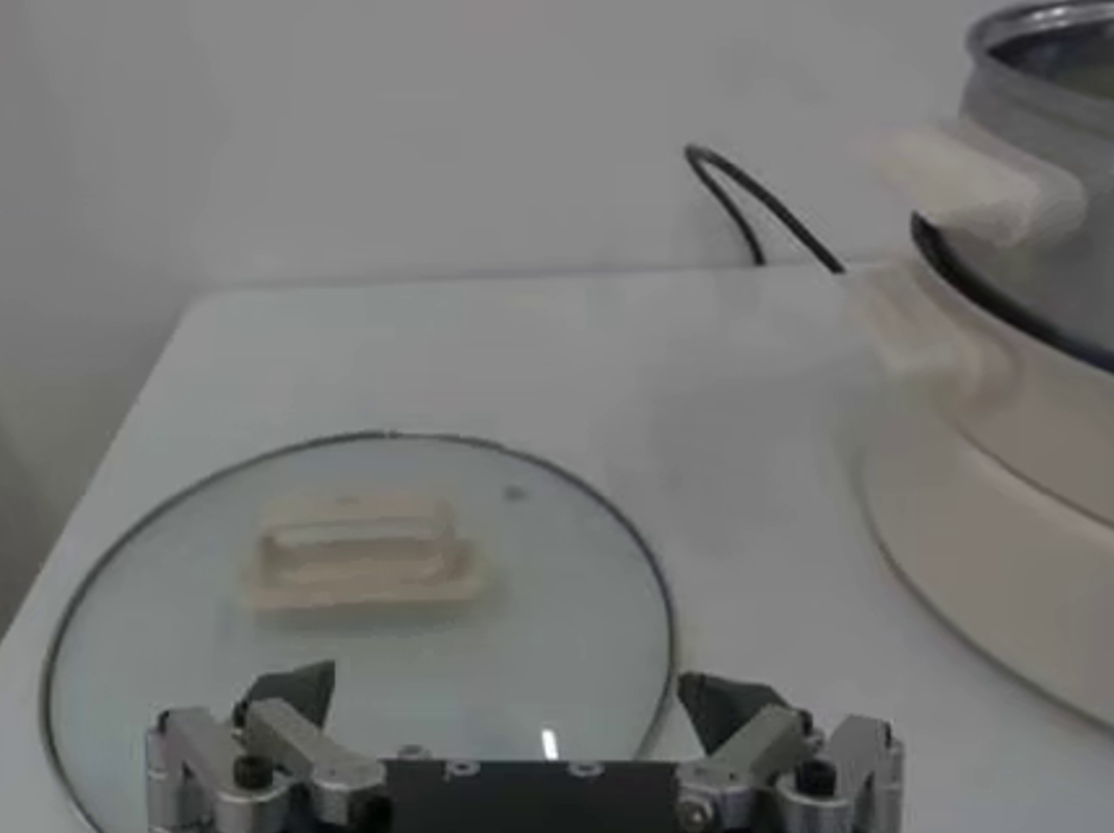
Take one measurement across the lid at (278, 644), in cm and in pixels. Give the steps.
True span ≈ 28.5 cm
Opposite edges: (43, 701), (652, 556)
Apparent span = √((652 − 43)² + (701 − 556)²) = 626 px
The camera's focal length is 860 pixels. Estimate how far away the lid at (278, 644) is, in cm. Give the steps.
Depth = focal length × true span / apparent span = 860 × 28.5 / 626 = 39.2 cm
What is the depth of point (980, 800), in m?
0.320
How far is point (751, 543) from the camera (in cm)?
43.4
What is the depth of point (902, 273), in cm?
36.8
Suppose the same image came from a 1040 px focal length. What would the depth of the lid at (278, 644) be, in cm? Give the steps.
Depth = focal length × true span / apparent span = 1040 × 28.5 / 626 = 47.3 cm
